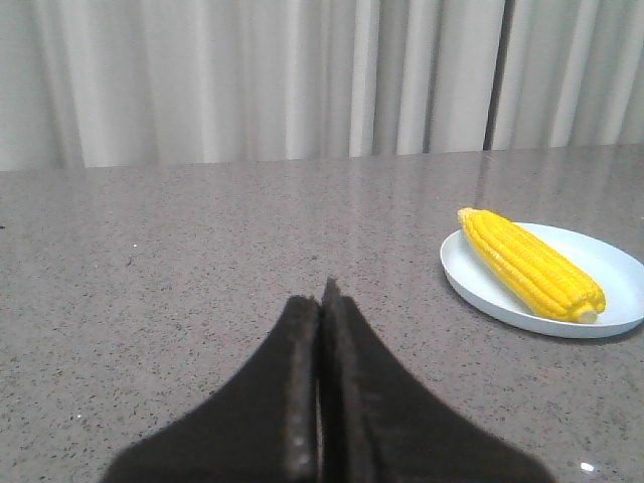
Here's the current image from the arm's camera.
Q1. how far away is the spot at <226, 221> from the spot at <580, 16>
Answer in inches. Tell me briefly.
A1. About 26.5 inches, straight-line.

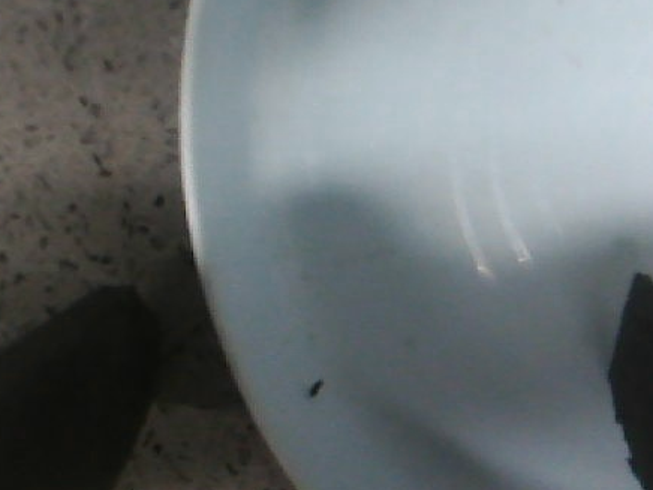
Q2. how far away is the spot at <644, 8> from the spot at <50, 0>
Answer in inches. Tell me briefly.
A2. About 3.9 inches, straight-line.

